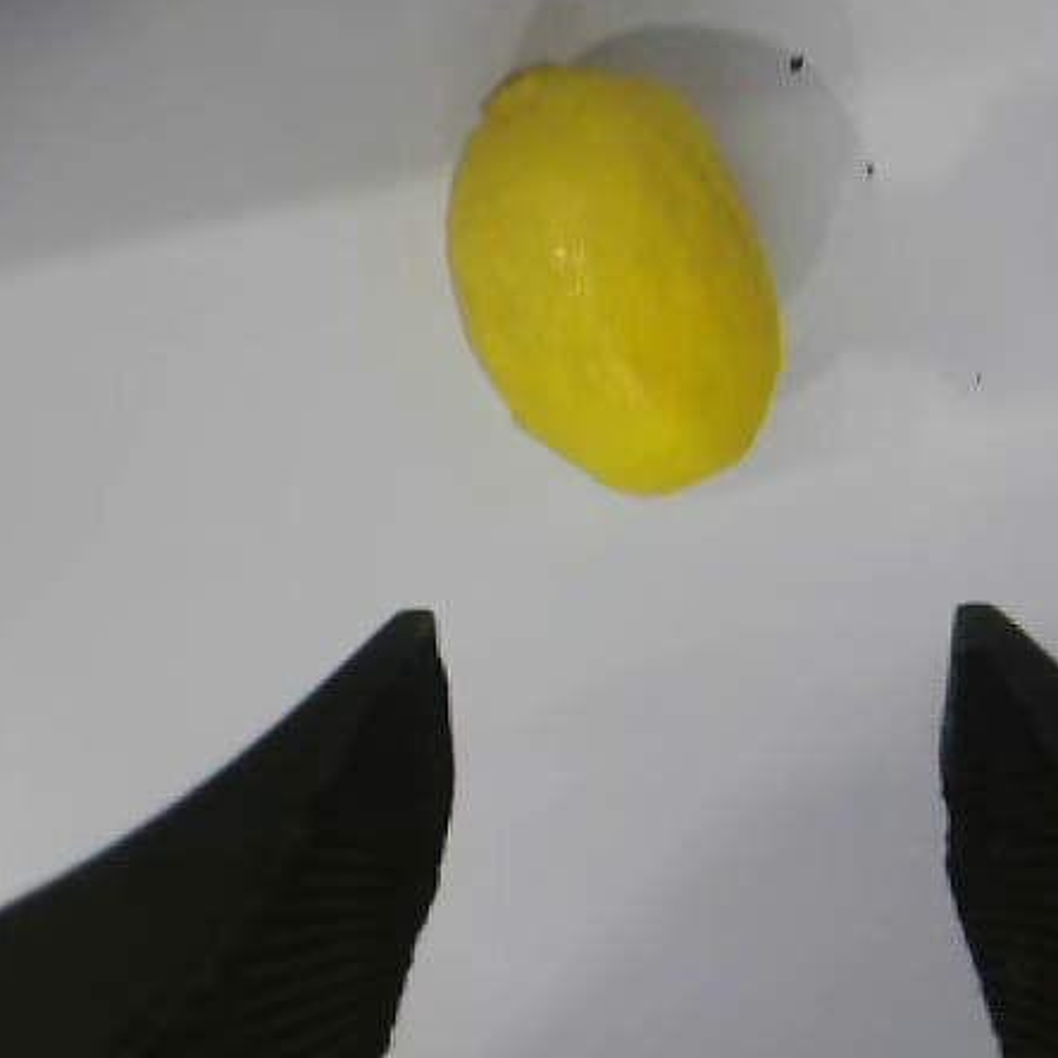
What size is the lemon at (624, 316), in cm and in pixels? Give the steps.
Real size: about 6.7 cm
Endpoints: (520, 72), (694, 479)
Size in the image = sqrt((694 - 520)^2 + (479 - 72)^2) = 443 px
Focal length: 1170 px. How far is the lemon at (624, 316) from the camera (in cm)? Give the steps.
Depth = focal length * real size / size in the image = 1170 * 6.7 / 443 = 17.7 cm
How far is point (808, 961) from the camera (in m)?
0.278
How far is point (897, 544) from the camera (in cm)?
24.5
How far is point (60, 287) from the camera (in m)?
0.197
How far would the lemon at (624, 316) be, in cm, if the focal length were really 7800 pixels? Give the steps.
Depth = focal length * real size / size in the image = 7800 * 6.7 / 443 = 118.0 cm
